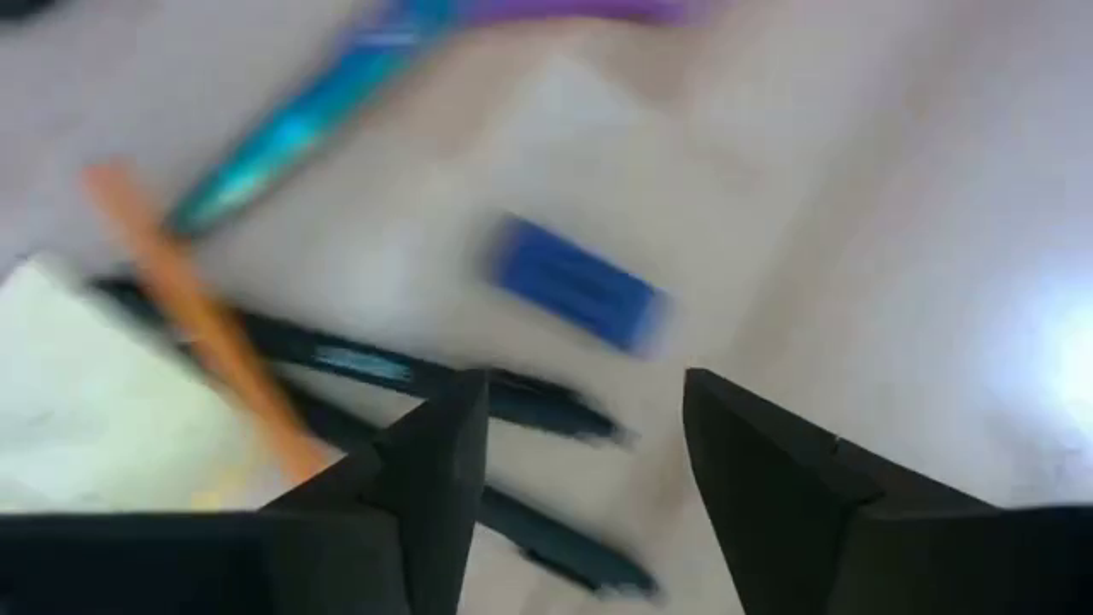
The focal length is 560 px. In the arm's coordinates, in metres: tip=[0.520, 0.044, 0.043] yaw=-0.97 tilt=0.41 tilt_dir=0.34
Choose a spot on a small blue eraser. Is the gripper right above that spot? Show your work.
Small blue eraser: pixel (579, 289)
Spot straight below the gripper: (563, 377)
Offset right in the picture ≈ 0.003 m
Offset up in the picture ≈ 0.024 m
Picture right, in the arm's axes = (cos(yaw), sin(yaw)) = (cos(-0.97), sin(-0.97)) = (0.565, -0.825)
Picture up, in the arm's axes = (-sin(yaw), cos(yaw)) = (0.825, 0.565)
Move = offset right * picture right + offset up * picture up = 0.003 * (0.565, -0.825) + 0.024 * (0.825, 0.565) = (0.021, 0.011) m
Target = tip + move = (0.520, 0.044) + (0.021, 0.011) = (0.541, 0.055) m
Distance to move = sqrt(0.021^2 + 0.011^2) = 0.024 m
Lined up (within 0.02 m)? 0.024 >= 0.02, so no
